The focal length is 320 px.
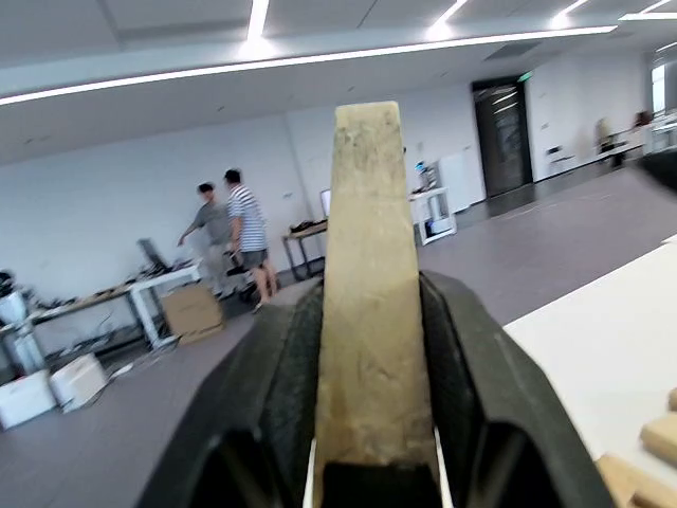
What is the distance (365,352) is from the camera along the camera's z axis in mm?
79

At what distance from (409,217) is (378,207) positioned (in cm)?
1.0

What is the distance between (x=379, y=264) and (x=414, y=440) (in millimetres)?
44

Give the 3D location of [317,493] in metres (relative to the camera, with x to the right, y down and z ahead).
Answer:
(-0.007, 0.047, 0.068)

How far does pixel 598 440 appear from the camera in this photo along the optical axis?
0.28 metres

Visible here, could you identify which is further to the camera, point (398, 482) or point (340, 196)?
point (340, 196)

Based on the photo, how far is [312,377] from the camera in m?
0.07

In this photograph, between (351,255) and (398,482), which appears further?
(351,255)

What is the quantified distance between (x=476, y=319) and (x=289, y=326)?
0.04 meters

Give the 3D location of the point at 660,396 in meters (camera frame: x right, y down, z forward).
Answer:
(0.298, 0.121, 0.303)

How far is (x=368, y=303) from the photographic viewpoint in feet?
0.28

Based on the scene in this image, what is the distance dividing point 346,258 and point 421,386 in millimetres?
39

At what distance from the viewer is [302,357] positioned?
0.07 m

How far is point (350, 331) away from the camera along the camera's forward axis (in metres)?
0.08

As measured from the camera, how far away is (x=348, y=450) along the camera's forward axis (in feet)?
0.23

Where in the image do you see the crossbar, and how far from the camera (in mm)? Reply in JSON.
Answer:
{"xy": [366, 286], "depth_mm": 87}

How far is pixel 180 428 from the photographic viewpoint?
2.15 inches
